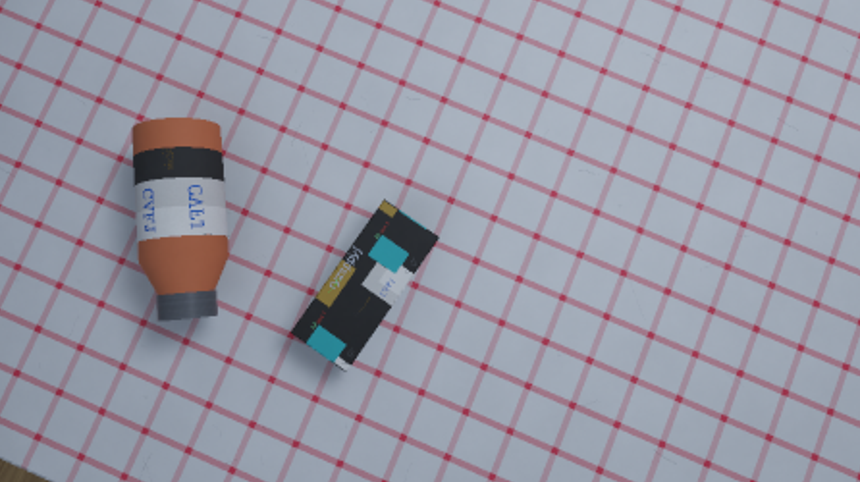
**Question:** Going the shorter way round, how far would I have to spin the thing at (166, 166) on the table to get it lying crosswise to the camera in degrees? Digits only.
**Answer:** 84

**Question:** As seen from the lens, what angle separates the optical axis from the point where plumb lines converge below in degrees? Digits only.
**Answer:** 5

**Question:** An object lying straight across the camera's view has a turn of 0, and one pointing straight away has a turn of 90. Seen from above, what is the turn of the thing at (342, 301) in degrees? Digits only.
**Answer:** 55

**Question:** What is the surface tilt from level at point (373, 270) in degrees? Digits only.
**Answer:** 0

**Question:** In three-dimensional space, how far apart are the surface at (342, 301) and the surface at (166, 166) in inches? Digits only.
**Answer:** 4

